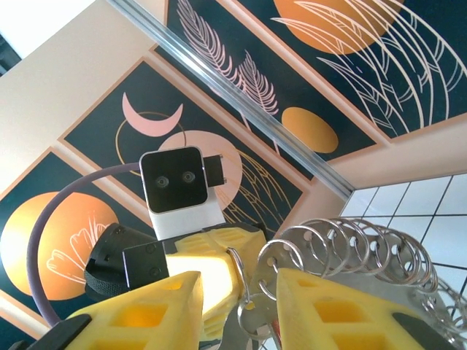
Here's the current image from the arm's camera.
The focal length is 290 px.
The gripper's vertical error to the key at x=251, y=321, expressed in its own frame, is 3.0 cm down.
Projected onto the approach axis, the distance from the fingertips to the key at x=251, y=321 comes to 0.9 cm.
